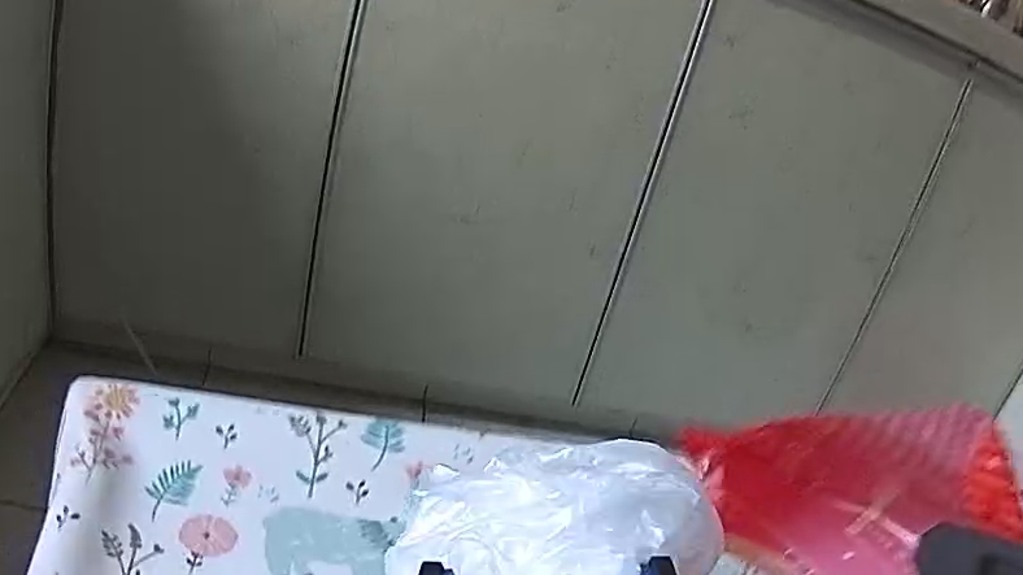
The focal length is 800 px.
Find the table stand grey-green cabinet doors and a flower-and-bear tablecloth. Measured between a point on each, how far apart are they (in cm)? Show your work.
Table stand grey-green cabinet doors: at (504, 112), depth ~ 91.0 cm
Flower-and-bear tablecloth: at (221, 530), depth ~ 28.5 cm
Offset in the image plane ~ 38.7 cm
Depth offset = 91.0 - 28.5 = 62.5 cm
Straight-line distance = sqrt(offset in the image plane**2 + depth offset**2) = sqrt(38.7**2 + 62.5**2) = 73.5 cm
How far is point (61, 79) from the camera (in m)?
0.796
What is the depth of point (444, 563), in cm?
12.4
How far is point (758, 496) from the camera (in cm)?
20.4
